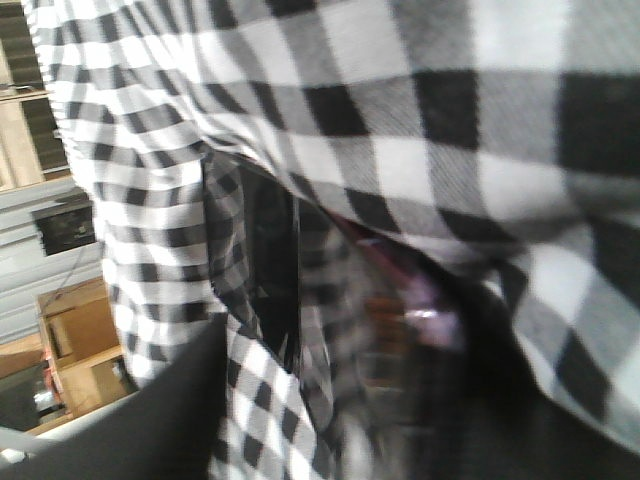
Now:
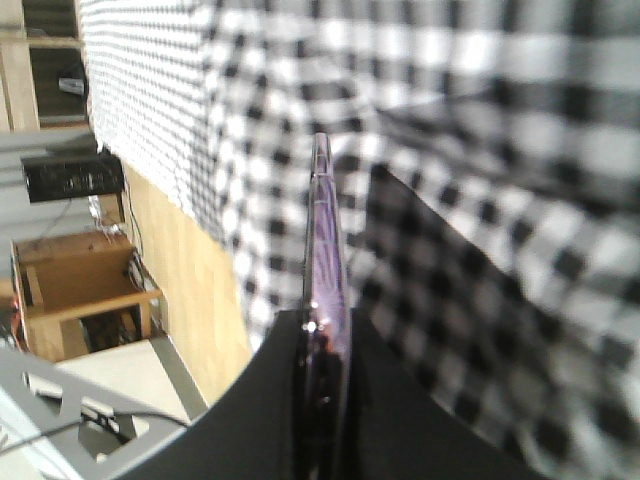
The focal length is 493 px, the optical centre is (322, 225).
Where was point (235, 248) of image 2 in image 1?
[120, 301]
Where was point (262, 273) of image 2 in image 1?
[144, 326]
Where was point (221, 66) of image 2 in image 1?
[68, 108]
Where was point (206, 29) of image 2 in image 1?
[52, 71]
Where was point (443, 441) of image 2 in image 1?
on the gripper
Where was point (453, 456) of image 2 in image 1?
on the gripper
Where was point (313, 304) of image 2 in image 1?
moved
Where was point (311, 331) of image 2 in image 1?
moved
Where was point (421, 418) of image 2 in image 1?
on the gripper
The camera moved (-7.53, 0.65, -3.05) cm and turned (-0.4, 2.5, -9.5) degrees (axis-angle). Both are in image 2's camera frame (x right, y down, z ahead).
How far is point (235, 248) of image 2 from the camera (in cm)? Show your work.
In image 1: (120, 301)
Lens distortion: small
Without the rotation = (120, 301) rotated by (0.4, -2.5, 9.5) degrees = (85, 262)
Disparity in x = 85 - 235 = -150 px
Pixels from centre = 85 - 322 = -237 px
Depth = (focal length * move right - pixels from centre * move ahead) / disparity = (493 * (-7.53) - (-237) * (-3.05)) / (-150) = (-3712.29 - 722.85) / (-150) = -4435.14 / (-150) = 29.6 cm
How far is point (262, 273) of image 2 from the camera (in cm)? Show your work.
In image 1: (144, 326)
Lens distortion: small
Without the rotation = (144, 326) rotated by (0.4, -2.5, 9.5) degrees = (105, 291)
Disparity in x = 105 - 262 = -157 px
Pixels from centre = 105 - 322 = -217 px
Depth = (focal length * move right - pixels from centre * move ahead) / disparity = (493 * (-7.53) - (-217) * (-3.05)) / (-157) = (-3712.29 - 661.85) / (-157) = -4374.14 / (-157) = 27.9 cm
